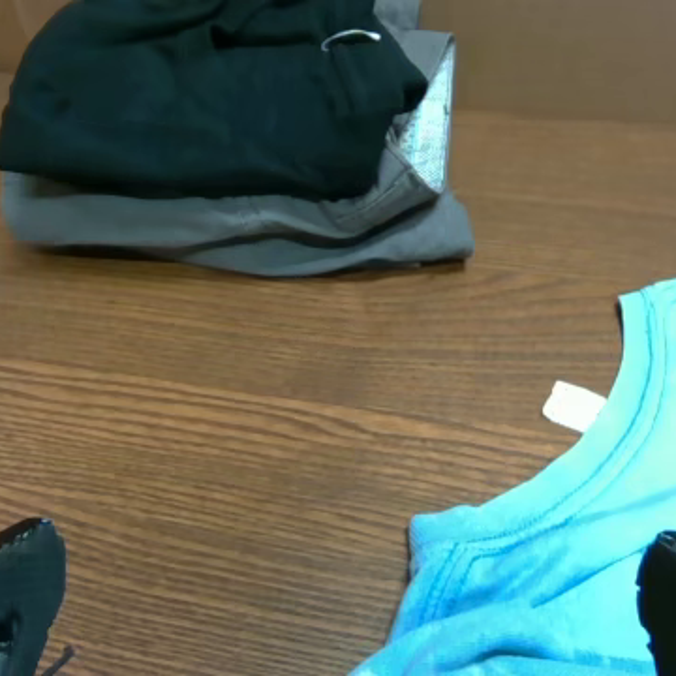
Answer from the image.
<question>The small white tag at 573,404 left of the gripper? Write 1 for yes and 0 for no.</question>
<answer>0</answer>
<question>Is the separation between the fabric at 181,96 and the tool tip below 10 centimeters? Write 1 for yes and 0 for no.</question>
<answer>0</answer>
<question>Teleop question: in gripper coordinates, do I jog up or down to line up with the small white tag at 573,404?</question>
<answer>down</answer>
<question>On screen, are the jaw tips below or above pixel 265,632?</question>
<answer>above</answer>
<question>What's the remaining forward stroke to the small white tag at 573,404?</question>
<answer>17.0 centimeters</answer>
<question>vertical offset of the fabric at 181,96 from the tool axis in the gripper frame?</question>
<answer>up by 4.6 centimeters</answer>
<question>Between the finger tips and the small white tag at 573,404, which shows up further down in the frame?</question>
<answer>the finger tips</answer>
